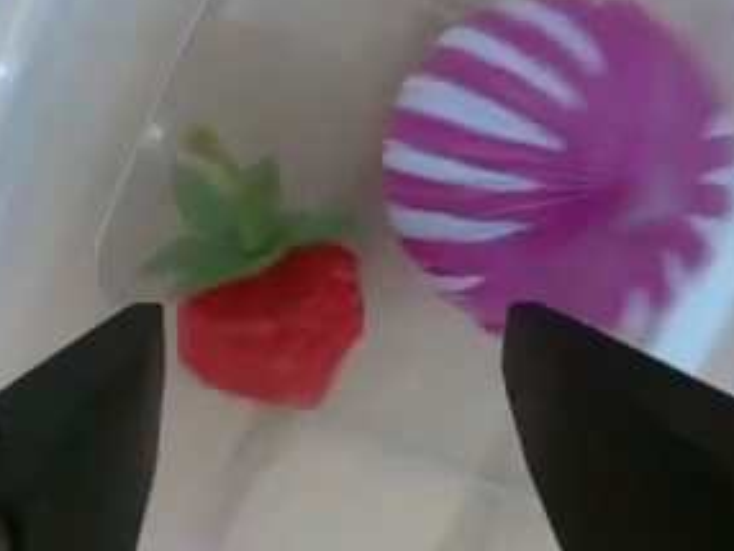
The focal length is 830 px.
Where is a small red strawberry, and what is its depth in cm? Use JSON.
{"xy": [255, 262], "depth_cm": 14.6}
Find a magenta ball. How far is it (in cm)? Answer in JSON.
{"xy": [563, 129], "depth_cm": 13.0}
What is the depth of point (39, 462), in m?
0.065
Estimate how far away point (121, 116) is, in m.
0.150
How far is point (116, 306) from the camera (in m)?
0.154
